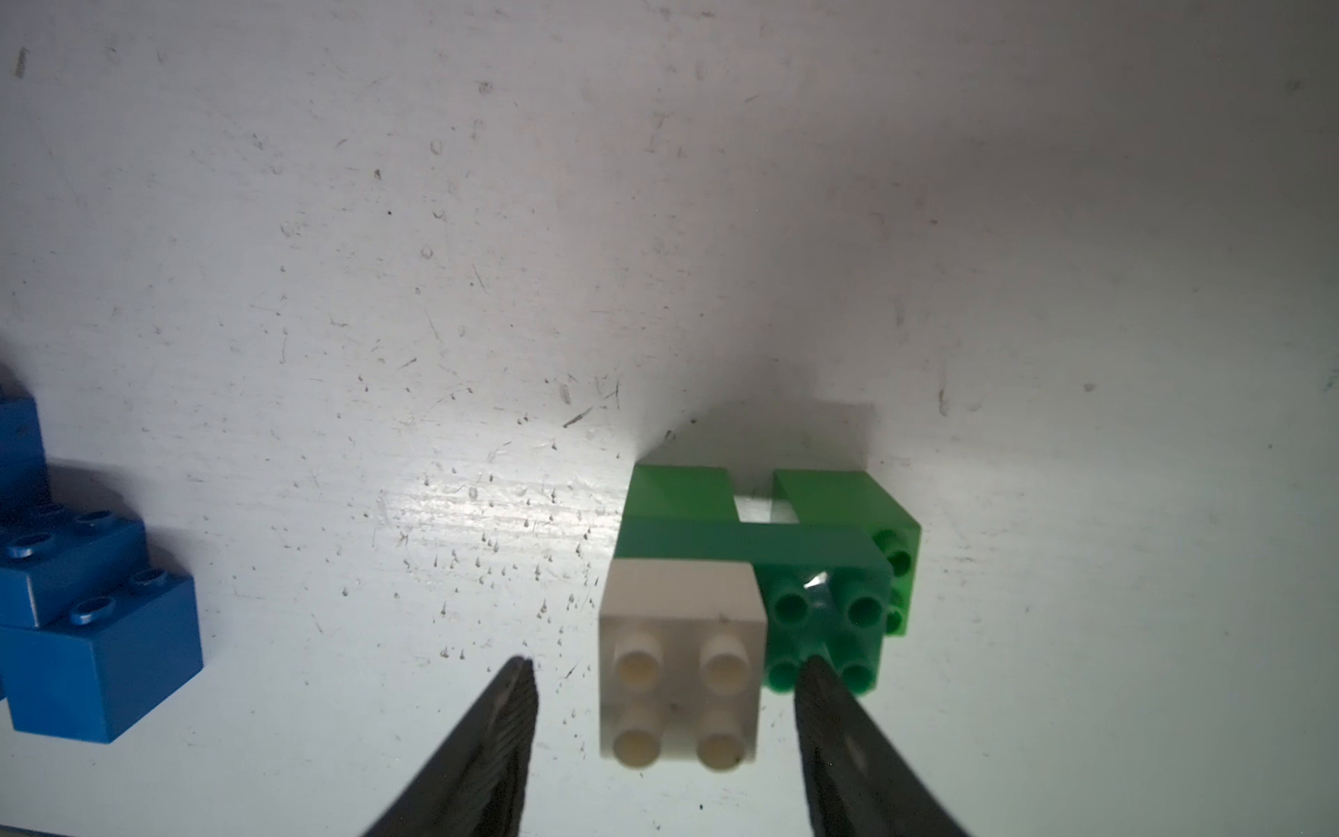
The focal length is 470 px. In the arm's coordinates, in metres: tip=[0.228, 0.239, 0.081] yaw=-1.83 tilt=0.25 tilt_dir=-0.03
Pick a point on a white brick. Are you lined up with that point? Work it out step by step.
White brick: pixel (681, 674)
Going straight down, the gripper lands at: (668, 681)
Error right in the image ≈ 0.003 m
Error up in the image ≈ 0.006 m
Image right, in the arm's axes = (cos(yaw), sin(yaw)) = (cos(-1.83), sin(-1.83)) = (-0.256, -0.967)
Image up, in the arm's axes = (-sin(yaw), cos(yaw)) = (0.967, -0.256)
Move = error right × image right + error up × image up = 0.003 × (-0.256, -0.967) + 0.006 × (0.967, -0.256) = (0.005, -0.004) m
Goal = tip + move = (0.228, 0.239) + (0.005, -0.004) = (0.233, 0.235) m
Distance to move = √(0.005² + (-0.004)²) = 0.006 m
Lined up (within 0.02 m)? 0.006 < 0.02, so yes
